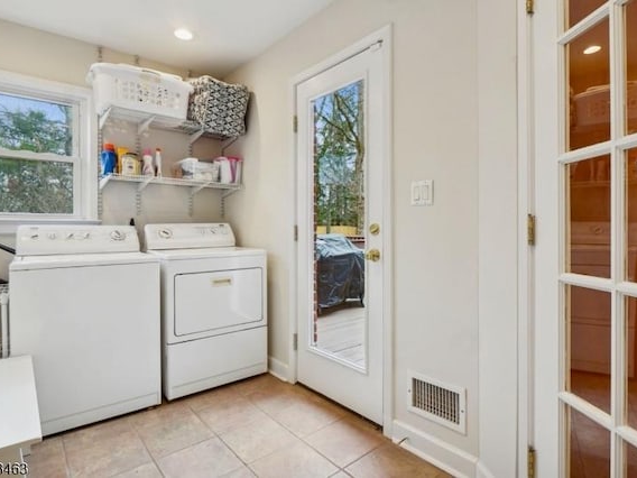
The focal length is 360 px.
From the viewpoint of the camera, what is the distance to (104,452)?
1761 millimetres

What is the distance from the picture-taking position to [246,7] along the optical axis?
2.23 m

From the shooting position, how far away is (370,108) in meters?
1.96

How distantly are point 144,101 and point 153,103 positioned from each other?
6 centimetres

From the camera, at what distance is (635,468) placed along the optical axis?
878 mm

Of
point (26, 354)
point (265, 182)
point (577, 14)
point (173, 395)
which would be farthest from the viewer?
point (265, 182)

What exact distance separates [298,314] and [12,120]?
2402mm

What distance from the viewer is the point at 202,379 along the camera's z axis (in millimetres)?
2383

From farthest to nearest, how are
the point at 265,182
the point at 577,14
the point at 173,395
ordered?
the point at 265,182 > the point at 173,395 > the point at 577,14

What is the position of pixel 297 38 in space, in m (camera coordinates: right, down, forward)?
(-0.14, -1.37, 2.46)

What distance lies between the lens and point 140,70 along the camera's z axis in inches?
96.8

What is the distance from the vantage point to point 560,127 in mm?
1095

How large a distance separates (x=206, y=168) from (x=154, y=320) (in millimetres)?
1305

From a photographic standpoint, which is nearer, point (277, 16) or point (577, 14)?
point (577, 14)

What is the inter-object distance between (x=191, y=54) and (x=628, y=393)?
3.24m

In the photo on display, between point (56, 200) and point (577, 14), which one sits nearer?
point (577, 14)

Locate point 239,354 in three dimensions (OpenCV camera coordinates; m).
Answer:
(-0.56, 0.81, 2.54)

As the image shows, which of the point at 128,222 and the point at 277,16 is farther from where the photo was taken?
the point at 128,222

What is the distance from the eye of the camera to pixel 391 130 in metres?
1.83

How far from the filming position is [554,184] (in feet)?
3.65

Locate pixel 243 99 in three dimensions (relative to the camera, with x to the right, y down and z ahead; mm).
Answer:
(-592, -1114, 2866)

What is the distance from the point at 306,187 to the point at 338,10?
3.53 feet

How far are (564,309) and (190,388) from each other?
2158 millimetres
